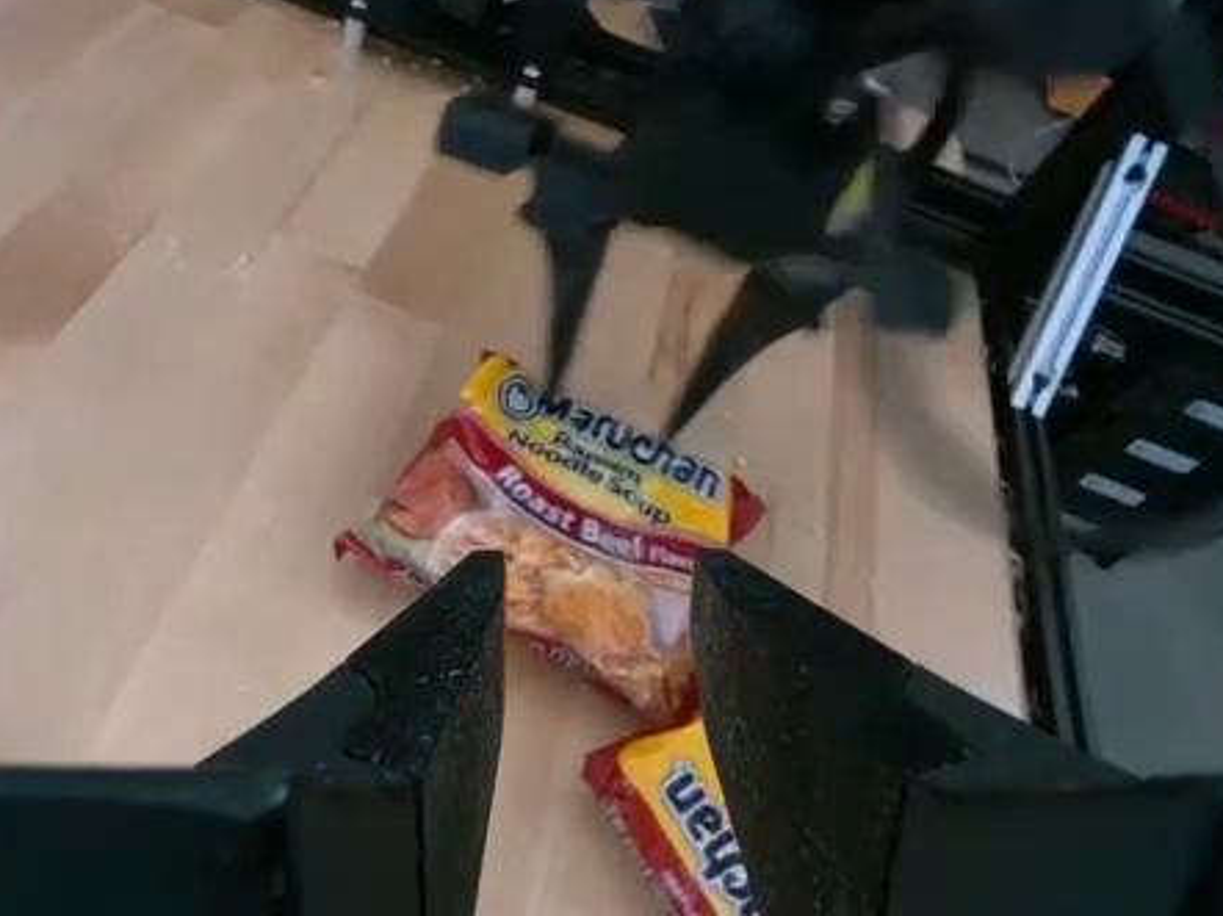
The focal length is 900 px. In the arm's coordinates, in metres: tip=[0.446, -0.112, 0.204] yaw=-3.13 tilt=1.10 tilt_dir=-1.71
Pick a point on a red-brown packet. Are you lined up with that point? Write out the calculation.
Red-brown packet: pixel (571, 518)
Where the gripper would land if lowered vertically: below the image
Offset right in the image ~ 0.061 m
Offset up in the image ~ 0.134 m
Image right, in the arm's axes = (cos(yaw), sin(yaw)) = (cos(-3.13), sin(-3.13)) = (-1.000, -0.012)
Image up, in the arm's axes = (-sin(yaw), cos(yaw)) = (0.012, -1.000)
Move = offset right * image right + offset up * image up = 0.061 * (-1.000, -0.012) + 0.134 * (0.012, -1.000) = (-0.059, -0.135) m
Target = tip + move = (0.446, -0.112) + (-0.059, -0.135) = (0.387, -0.247) m
Distance to move = sqrt((-0.059)**2 + (-0.135)**2) = 0.147 m
Lined up (within 0.02 m)? 0.147 >= 0.02, so no
